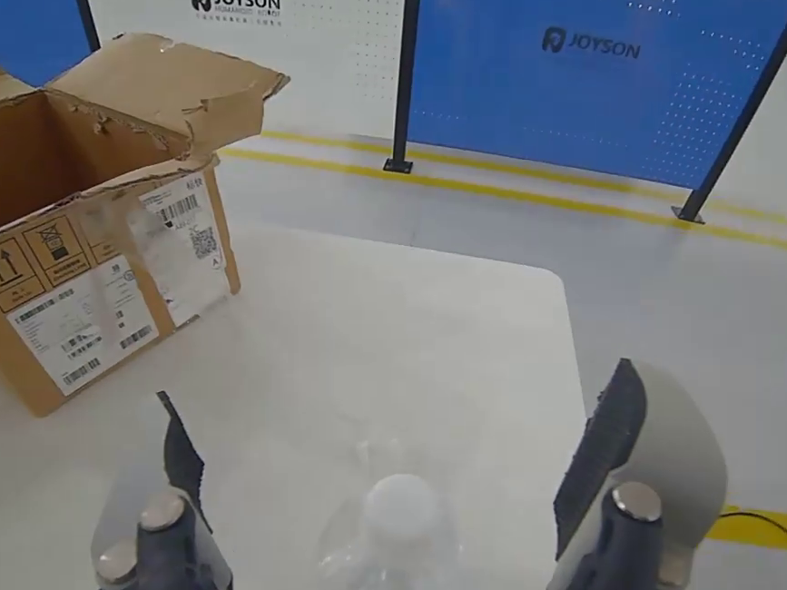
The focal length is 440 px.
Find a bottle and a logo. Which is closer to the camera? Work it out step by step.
Bottle: pixel (408, 586), depth ≈ 30.4 cm
Logo: pixel (553, 37), depth ≈ 161.8 cm
Comparison: 30.4 < 161.8
Closer to the camera: bottle
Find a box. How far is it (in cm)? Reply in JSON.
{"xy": [56, 223], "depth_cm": 29.5}
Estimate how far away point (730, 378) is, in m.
1.380
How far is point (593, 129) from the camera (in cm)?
181.9
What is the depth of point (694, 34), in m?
1.526
